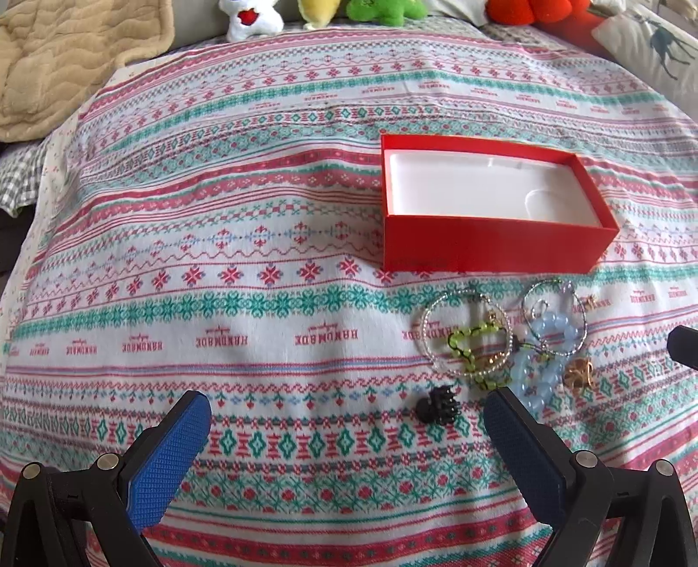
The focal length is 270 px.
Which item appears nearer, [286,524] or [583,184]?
[286,524]

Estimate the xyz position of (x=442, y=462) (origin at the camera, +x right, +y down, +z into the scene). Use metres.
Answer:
(0.054, 0.098, 0.162)

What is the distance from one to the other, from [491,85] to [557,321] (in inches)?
13.73

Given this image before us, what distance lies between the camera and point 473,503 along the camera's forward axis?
5.80 inches

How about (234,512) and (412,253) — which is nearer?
(234,512)

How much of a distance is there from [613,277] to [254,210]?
32.5 centimetres

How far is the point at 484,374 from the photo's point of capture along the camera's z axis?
0.194m

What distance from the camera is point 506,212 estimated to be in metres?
0.217

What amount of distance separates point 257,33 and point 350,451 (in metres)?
0.710

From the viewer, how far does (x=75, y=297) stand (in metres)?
0.230

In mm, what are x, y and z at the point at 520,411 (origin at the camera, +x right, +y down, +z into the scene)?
(55, 38, 87)

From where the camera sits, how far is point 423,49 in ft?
1.177

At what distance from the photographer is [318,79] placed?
0.361 metres

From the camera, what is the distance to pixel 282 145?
0.290 meters

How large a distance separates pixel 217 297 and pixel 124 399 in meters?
0.114

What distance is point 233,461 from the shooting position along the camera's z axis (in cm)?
17.2

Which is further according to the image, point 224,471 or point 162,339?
point 162,339

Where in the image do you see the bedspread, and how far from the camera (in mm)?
(262, 244), 236 mm
